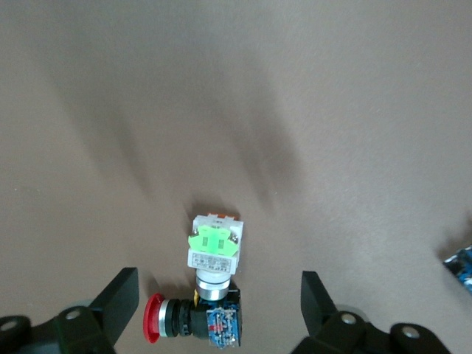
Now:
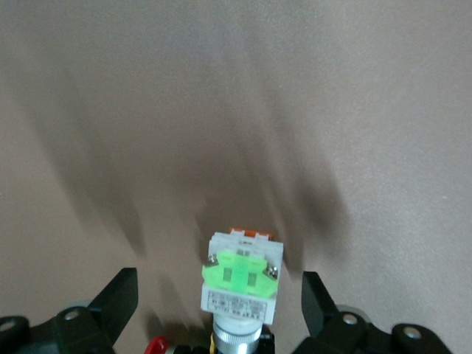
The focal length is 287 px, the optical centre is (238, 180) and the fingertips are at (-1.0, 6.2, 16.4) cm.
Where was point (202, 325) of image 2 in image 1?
[188, 284]
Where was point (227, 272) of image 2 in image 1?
[205, 240]
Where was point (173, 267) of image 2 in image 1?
[168, 241]
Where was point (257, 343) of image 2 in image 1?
[226, 291]
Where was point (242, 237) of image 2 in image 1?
[215, 218]
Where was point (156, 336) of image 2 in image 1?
[154, 293]
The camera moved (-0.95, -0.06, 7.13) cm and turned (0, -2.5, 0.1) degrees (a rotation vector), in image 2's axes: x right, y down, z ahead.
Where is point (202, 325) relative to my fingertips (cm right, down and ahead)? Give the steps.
Match in image 1: (188, 284)
Lens distortion: small
Corrected for the turn = (188, 284) rotated by (0, 2.5, -0.1) degrees = (201, 283)
Shift in y = 283 - 325 = -42 px
Pixels from centre = 283 - 180 = 103 px
Depth = (focal length * move down - pixels from centre * move ahead) / shift = (287 * (-0.06) - 103 * 7.13) / (-42) = (-17.22 - 734.39) / (-42) = -751.61 / (-42) = 17.9 cm
Right of the camera ≈ -2.3 cm
Down from the camera ≈ 9.2 cm
From the fingertips = (right, down, depth) - fingertips = (-2.3, 9.2, 17.9) - (-1.0, 6.2, 16.4) = (-1.3, 3.0, 1.5) cm
Between the fingers? no
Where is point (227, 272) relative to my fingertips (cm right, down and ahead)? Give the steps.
Match in image 1: (205, 240)
Lens distortion: small
Corrected for the turn = (205, 240) rotated by (0, 2.5, -0.1) degrees = (218, 240)
Shift in y = 240 - 272 = -32 px
Pixels from centre = 240 - 180 = 60 px
Depth = (focal length * move down - pixels from centre * move ahead) / shift = (287 * (-0.06) - 60 * 7.13) / (-32) = (-17.22 - 427.8) / (-32) = -445.02 / (-32) = 13.9 cm
Right of the camera = (x - centre x) * depth / focal length = (227 - 238) * 13.9 / 287 = -0.5 cm
Down from the camera = (y - centre y) * depth / focal length = (272 - 180) * 13.9 / 287 = 4.5 cm
From the fingertips = (right, down, depth) - fingertips = (-0.5, 4.5, 13.9) - (-1.0, 6.2, 16.4) = (0.5, -1.7, -2.5) cm
Between the fingers? no
